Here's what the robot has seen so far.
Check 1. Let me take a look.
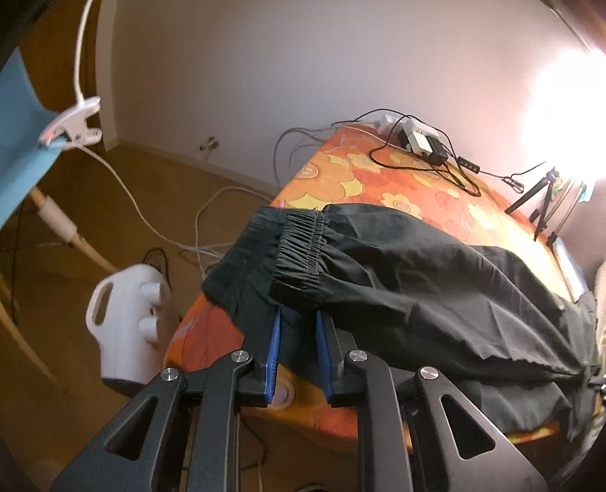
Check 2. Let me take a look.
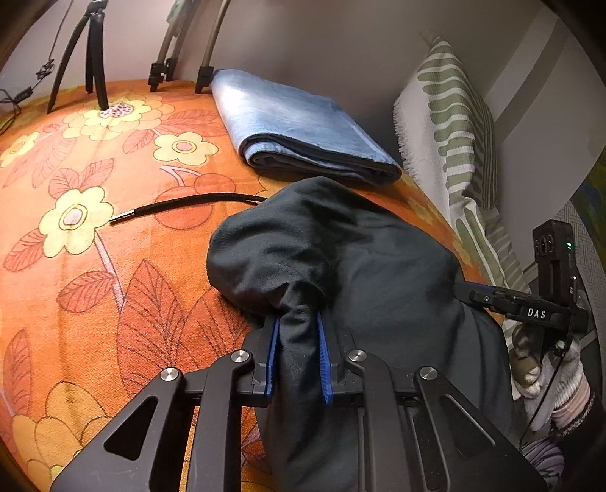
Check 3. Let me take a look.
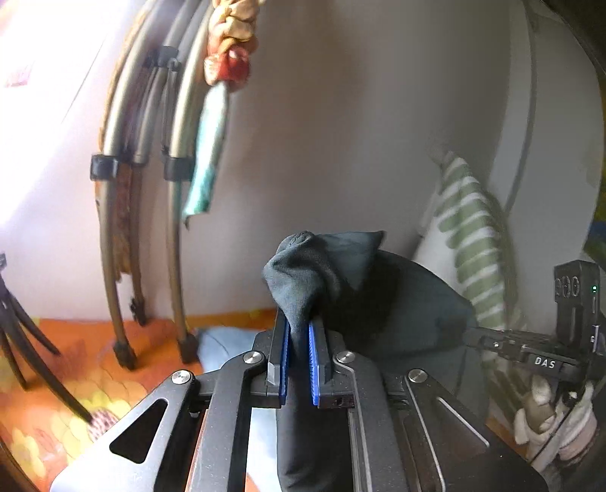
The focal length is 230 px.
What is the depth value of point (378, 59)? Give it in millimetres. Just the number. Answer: 269
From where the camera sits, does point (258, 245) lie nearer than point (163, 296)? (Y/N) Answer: N
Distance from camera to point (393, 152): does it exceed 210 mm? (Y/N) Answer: Y
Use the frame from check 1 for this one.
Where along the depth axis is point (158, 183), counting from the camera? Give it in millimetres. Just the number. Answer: 732
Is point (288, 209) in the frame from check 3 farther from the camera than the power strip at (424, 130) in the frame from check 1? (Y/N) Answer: N
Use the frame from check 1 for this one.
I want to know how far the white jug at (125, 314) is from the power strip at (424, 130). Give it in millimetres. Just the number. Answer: 642
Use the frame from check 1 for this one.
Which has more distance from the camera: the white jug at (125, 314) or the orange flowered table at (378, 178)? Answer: orange flowered table
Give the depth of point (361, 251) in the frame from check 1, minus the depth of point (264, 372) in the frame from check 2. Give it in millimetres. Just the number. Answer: 72
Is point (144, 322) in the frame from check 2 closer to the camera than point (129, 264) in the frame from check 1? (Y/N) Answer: Y
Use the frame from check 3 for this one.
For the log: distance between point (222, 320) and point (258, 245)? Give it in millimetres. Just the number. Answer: 140
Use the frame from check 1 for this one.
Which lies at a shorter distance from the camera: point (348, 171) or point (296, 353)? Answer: point (296, 353)
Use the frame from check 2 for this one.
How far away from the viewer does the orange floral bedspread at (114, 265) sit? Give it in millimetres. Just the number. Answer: 105
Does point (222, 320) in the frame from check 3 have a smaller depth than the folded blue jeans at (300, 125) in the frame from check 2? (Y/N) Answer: N
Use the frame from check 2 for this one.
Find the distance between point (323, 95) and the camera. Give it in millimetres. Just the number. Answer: 494
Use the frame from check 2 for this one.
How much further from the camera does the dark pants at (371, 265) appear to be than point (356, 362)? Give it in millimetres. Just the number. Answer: 87
